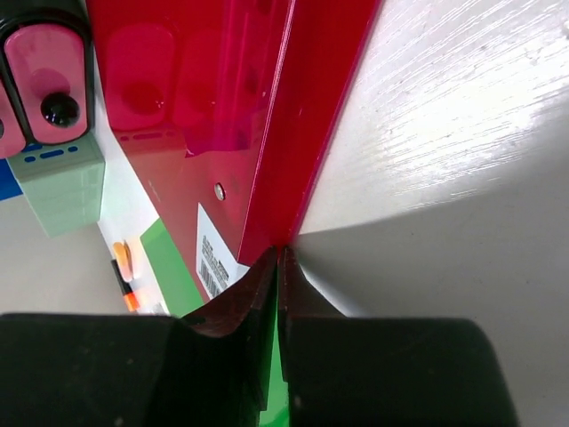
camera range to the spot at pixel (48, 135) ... 35 cm
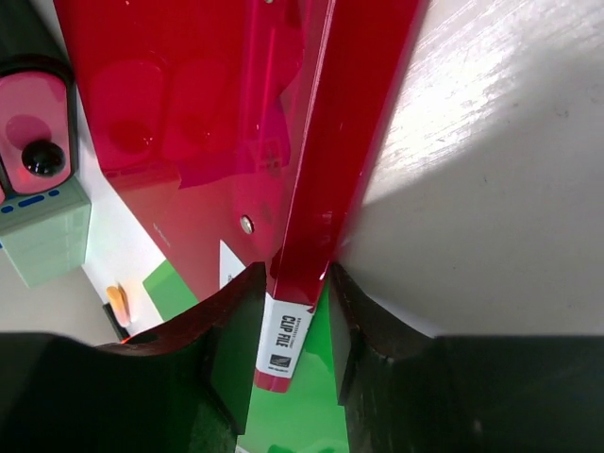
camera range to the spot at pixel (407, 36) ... 9 cm
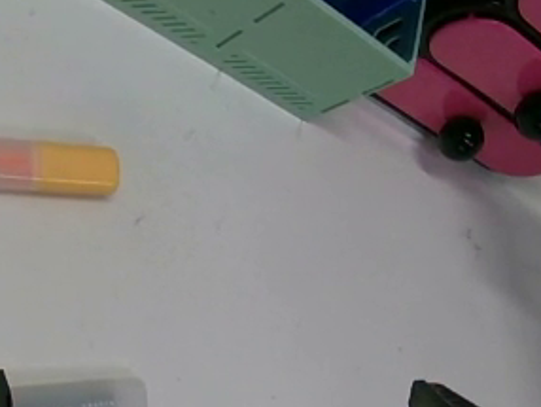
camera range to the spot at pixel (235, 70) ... 44 cm
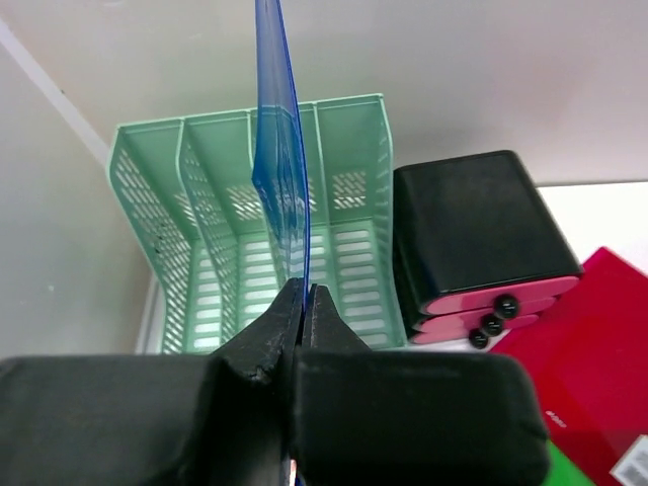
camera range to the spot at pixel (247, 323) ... 63 cm
